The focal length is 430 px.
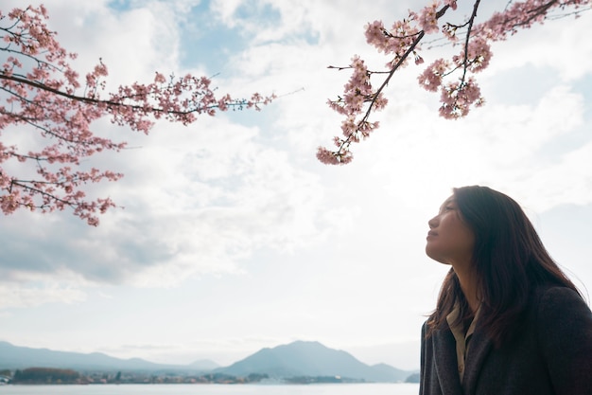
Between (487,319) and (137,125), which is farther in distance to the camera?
(137,125)

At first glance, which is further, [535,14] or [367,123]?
[367,123]

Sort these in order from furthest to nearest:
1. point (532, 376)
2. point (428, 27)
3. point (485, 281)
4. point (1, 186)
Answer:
point (1, 186) > point (428, 27) > point (485, 281) > point (532, 376)

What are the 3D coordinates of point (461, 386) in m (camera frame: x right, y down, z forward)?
(0.68, 0.78, 1.77)

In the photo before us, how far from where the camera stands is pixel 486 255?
1.90 metres

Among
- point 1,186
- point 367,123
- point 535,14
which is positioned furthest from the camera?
point 1,186

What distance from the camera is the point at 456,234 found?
76.3 inches

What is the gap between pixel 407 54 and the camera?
10.1 ft

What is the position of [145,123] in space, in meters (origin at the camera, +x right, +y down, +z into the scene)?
(-2.62, -1.28, 7.46)

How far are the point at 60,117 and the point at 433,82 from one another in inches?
268

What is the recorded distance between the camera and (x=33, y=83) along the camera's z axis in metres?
5.07

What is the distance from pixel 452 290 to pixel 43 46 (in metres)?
6.34

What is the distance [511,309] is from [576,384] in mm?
316

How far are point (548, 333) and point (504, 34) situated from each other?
2.10 metres

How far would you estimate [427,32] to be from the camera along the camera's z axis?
3107 millimetres

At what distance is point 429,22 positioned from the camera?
3072 mm

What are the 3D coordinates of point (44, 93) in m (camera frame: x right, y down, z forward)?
(-4.34, -1.80, 7.43)

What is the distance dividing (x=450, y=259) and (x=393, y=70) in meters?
1.76

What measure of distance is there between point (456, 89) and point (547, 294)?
2525 mm

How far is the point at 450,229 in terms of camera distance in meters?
1.95

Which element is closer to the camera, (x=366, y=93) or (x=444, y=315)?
(x=444, y=315)

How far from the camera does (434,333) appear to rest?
207 centimetres

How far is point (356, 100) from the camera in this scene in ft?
12.0
